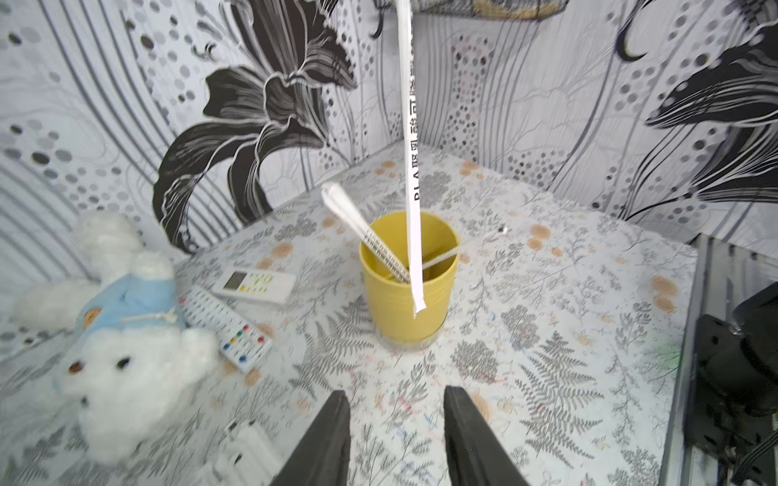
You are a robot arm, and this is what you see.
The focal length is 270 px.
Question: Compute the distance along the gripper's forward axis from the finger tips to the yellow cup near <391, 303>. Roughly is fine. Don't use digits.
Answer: Eighteen centimetres

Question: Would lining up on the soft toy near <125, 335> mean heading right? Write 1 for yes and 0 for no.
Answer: 0

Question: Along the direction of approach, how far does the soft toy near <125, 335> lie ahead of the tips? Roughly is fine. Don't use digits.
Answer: Seventeen centimetres

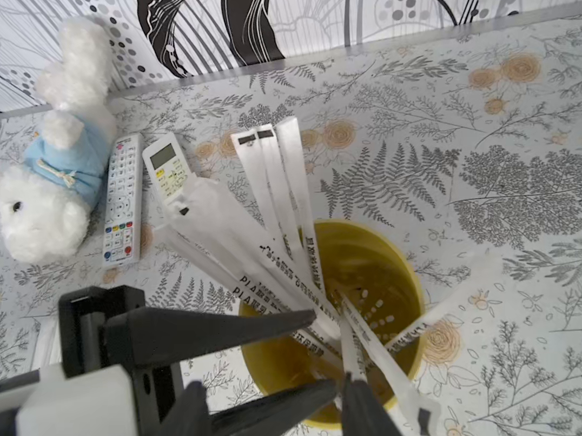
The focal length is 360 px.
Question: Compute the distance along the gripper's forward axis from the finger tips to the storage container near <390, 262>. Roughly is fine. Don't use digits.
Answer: Fourteen centimetres

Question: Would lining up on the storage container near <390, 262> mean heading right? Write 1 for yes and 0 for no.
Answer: 1

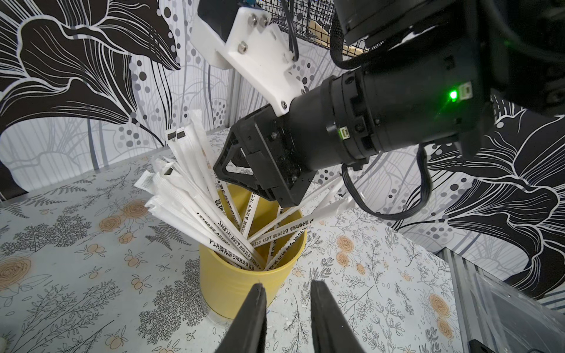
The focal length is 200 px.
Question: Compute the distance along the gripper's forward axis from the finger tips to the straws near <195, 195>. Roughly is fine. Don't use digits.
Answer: Seven centimetres

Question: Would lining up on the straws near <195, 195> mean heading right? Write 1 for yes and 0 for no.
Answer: 0

